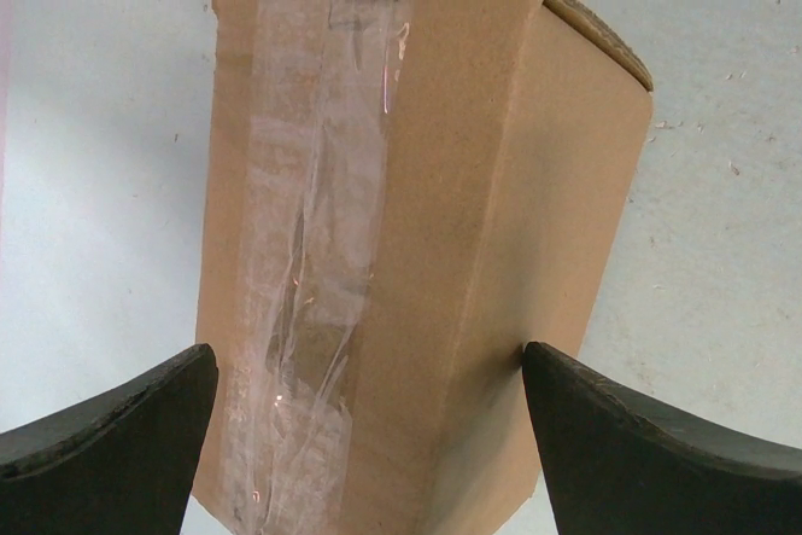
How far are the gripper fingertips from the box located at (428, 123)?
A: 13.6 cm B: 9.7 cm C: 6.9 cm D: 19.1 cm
C
